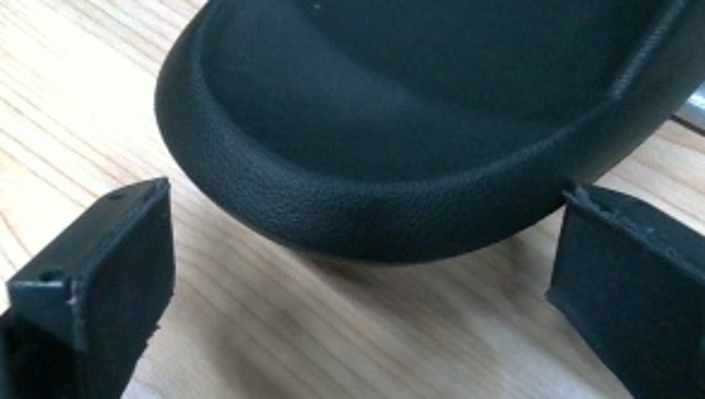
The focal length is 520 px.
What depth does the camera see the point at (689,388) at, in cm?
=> 7 centimeters.
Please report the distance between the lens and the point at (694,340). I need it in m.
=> 0.07 meters.
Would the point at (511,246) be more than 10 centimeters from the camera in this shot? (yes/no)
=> Yes.
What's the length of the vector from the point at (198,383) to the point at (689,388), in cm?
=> 9 centimeters.
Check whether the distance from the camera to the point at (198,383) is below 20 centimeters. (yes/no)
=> Yes.
